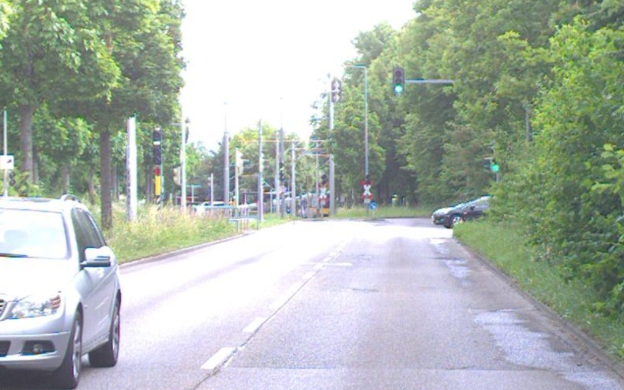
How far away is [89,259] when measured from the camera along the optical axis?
21.7 meters

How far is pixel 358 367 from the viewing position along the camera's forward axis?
23438 millimetres

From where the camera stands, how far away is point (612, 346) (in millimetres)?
26263

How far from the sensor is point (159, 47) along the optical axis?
197ft

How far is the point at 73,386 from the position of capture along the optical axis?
20.6 metres

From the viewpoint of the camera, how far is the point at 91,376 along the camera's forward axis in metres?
21.0

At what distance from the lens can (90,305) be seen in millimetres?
20846

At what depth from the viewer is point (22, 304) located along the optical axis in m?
20.6

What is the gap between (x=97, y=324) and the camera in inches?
819
